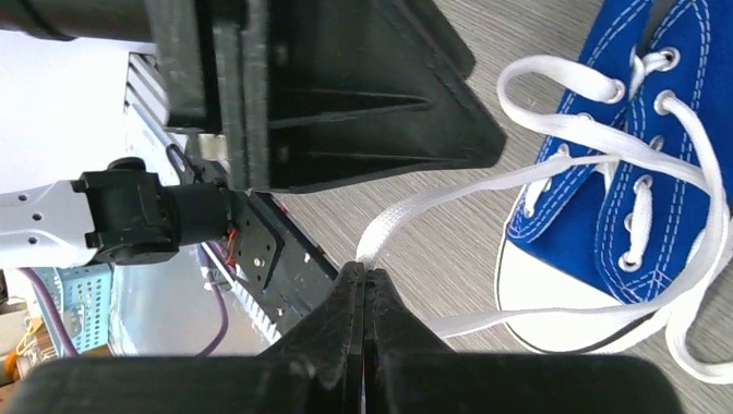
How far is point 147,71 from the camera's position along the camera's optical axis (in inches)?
24.81

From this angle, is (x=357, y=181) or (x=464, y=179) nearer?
(x=357, y=181)

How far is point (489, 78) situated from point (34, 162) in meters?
0.66

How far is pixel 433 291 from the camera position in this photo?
33.0cm

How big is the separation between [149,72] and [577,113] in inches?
23.00

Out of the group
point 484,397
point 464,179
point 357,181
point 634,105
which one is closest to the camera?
point 484,397

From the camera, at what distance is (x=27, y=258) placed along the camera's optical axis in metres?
0.36

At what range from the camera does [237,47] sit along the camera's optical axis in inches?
4.36

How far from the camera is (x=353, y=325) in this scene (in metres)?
0.09

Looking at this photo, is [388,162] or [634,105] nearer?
[388,162]

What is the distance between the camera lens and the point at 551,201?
20.7 cm

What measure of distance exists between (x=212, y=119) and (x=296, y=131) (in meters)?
0.02

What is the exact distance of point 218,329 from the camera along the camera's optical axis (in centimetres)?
56.7

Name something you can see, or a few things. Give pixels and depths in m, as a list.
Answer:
- shoe (674, 107): 0.171 m

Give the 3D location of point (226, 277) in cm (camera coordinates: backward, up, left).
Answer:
(-53.5, -8.0, 15.8)

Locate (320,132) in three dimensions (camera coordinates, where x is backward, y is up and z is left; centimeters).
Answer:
(-14.1, 2.2, 1.4)

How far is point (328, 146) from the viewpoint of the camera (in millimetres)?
144
